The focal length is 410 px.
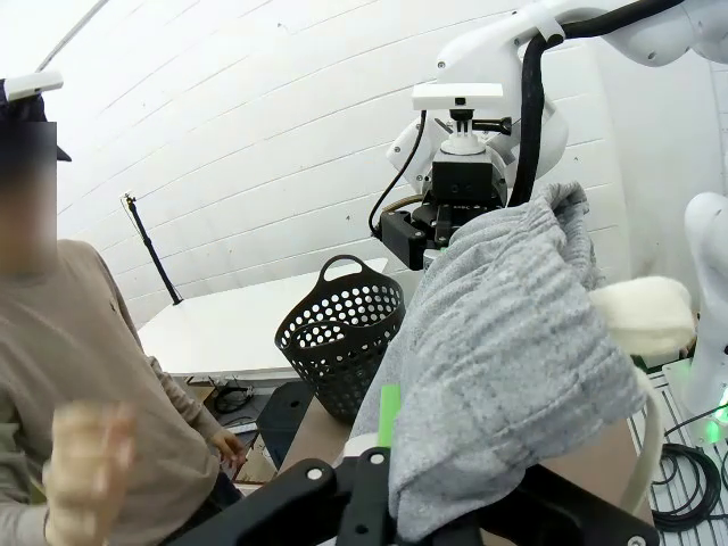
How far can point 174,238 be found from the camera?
7.050ft

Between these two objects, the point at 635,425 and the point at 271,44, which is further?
the point at 271,44

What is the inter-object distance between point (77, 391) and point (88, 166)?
215.9 centimetres

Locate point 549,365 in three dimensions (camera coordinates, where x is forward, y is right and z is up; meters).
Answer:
(0.074, 0.037, -0.017)

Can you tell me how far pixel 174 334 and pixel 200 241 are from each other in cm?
79.1

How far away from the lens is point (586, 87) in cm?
133.2

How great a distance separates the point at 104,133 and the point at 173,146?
1.715 feet

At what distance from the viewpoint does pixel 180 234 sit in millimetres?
2128

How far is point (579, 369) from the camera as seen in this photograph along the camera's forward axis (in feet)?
0.231

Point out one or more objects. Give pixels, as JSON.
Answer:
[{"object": "grey fabric", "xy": [499, 364]}]

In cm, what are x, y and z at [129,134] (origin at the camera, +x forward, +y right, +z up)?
(189.7, -126.4, 77.7)

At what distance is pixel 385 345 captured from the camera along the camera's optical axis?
0.656 metres

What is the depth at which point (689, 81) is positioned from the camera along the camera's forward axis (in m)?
1.151

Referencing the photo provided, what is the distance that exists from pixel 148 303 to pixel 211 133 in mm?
1262

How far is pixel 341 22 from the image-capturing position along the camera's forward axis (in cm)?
148.3

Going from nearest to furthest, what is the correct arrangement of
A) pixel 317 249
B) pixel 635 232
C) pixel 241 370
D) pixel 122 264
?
1. pixel 241 370
2. pixel 635 232
3. pixel 317 249
4. pixel 122 264

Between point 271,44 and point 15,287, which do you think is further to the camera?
point 271,44

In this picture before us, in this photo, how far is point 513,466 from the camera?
7.4 cm
